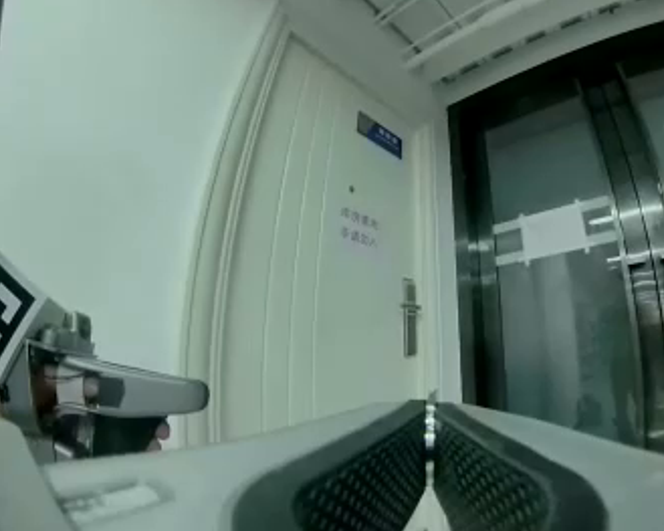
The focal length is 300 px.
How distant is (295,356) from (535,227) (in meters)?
1.190

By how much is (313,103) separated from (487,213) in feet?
3.361

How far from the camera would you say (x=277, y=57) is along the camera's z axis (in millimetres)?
946

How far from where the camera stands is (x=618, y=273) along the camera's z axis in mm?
867

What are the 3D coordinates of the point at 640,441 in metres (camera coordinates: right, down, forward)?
(1.100, 0.728, 0.679)

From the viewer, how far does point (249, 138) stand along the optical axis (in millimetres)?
861

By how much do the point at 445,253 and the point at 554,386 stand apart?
803 millimetres

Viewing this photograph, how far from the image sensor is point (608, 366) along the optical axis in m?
0.854

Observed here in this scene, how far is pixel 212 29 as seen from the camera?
31.39 inches

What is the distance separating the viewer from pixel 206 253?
0.753 m

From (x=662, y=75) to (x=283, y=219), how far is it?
177.7 centimetres

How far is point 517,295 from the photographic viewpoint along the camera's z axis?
1248 millimetres

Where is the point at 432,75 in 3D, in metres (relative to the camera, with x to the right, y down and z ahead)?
(0.521, -1.109, 1.510)

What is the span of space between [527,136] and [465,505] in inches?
68.31

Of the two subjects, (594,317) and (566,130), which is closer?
(594,317)

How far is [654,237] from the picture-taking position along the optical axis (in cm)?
73.9

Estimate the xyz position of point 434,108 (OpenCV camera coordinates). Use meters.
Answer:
(0.545, -0.914, 1.549)

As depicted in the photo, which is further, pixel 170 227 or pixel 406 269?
pixel 406 269

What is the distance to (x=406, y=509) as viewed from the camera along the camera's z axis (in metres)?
0.092

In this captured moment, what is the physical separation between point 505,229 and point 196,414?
1448 mm

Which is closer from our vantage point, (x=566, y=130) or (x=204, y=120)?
(x=204, y=120)
